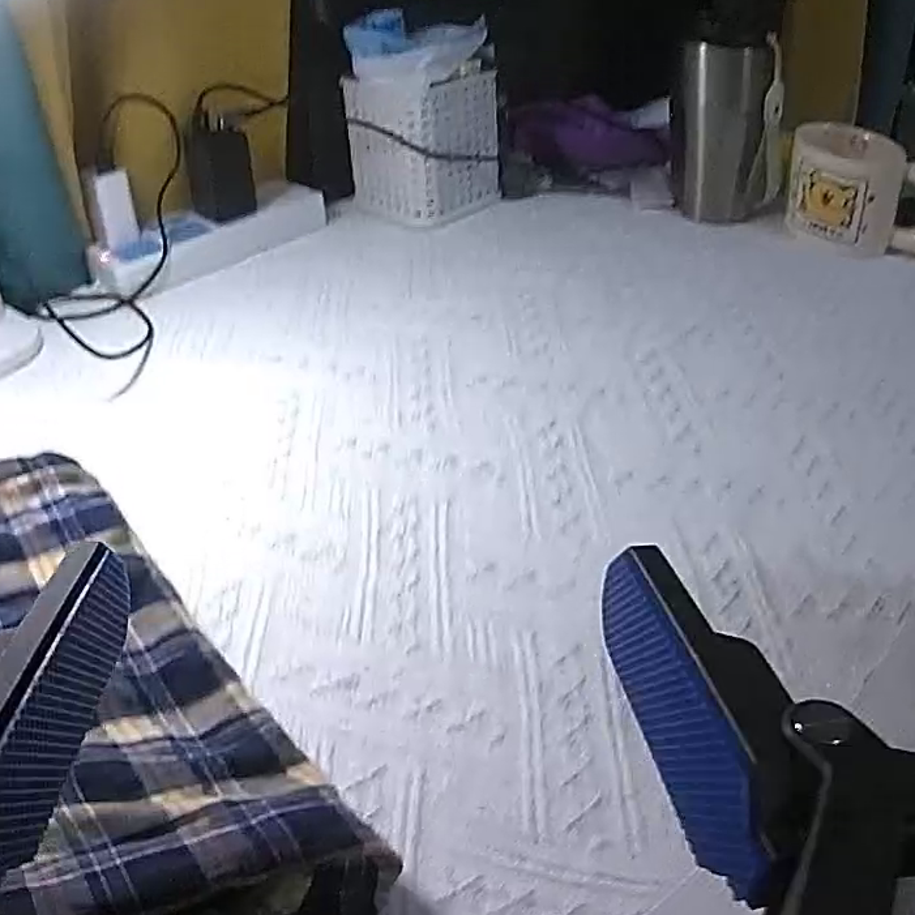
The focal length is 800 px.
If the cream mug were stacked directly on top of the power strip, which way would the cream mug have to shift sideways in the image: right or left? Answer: Left.
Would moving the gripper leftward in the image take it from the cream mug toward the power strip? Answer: Yes.
